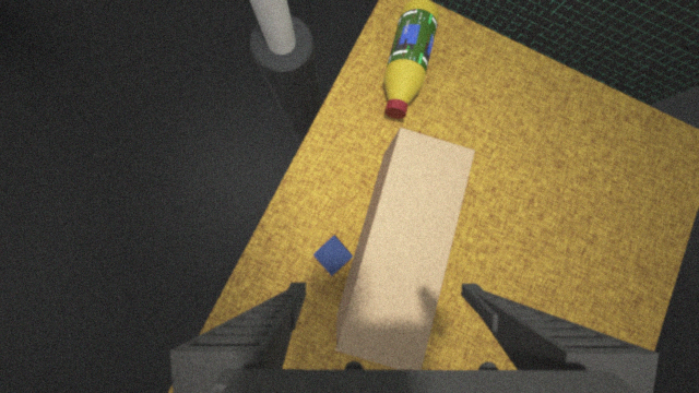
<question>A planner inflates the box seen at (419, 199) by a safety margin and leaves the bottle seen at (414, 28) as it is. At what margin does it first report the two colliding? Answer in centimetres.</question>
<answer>Approx. 5.0 centimetres</answer>
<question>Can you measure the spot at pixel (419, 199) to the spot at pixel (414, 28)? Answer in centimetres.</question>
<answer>Approx. 23.5 centimetres</answer>
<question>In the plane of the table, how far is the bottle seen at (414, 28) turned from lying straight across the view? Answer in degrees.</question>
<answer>Approx. 75°</answer>
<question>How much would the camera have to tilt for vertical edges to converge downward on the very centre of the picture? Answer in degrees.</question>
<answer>Approx. 7°</answer>
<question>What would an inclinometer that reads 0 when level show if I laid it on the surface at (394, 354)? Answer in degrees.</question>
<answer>Approx. 0°</answer>
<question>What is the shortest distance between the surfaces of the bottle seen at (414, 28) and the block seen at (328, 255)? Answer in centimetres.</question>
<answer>Approx. 18.2 centimetres</answer>
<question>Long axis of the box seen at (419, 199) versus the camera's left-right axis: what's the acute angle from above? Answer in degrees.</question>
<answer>Approx. 73°</answer>
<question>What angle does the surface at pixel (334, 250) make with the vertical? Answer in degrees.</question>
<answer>Approx. 90°</answer>
